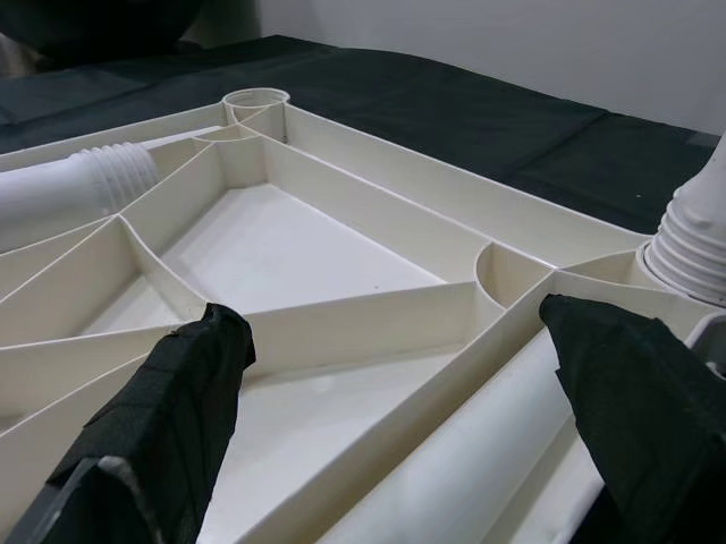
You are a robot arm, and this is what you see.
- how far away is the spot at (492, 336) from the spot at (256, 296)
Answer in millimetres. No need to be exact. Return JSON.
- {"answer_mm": 112}
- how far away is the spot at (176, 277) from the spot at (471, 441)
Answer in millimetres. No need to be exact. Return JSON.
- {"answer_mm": 139}
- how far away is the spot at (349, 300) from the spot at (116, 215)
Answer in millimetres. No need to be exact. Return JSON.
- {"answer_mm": 130}
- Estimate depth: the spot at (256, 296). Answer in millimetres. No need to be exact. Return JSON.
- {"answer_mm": 218}
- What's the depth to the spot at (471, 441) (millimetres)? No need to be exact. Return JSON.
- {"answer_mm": 130}
